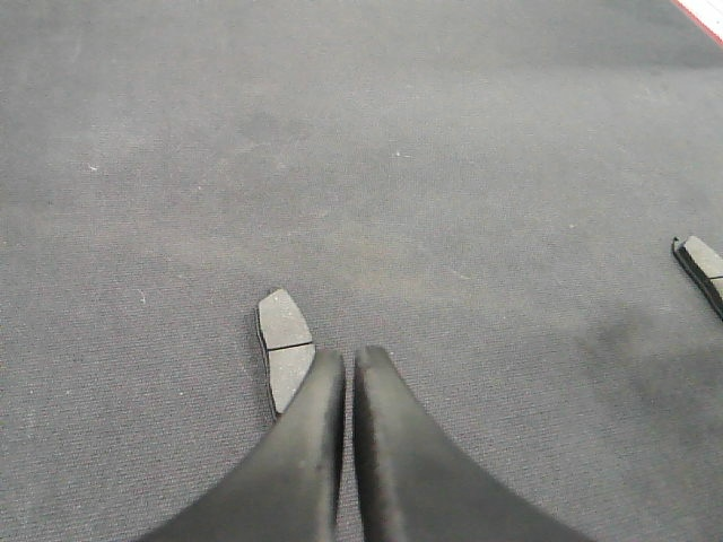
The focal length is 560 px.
the spot at pixel (533, 199) further from lens than the spot at pixel (397, 300)
yes
From the camera, how far is the spot at pixel (237, 53)?
62.1 cm
Estimate the camera's range to the spot at pixel (44, 280).
39.5 cm
Quick one: depth of the spot at pixel (355, 239)?
47.4 cm
What is the distance between the camera and the spot at pixel (383, 186)?
52.4 cm
Let me know the depth of the spot at pixel (373, 197).
51.2 cm
Can you measure the spot at pixel (355, 239) to the spot at pixel (237, 53)?
28.6 cm
